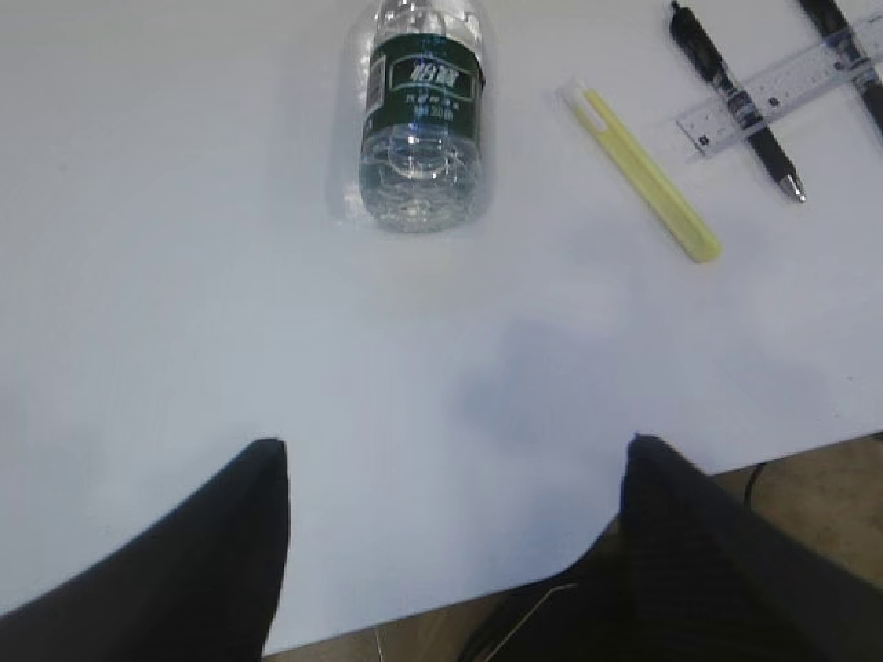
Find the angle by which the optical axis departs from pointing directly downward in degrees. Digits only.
18
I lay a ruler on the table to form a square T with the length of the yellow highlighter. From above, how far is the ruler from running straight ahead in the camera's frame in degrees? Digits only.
59
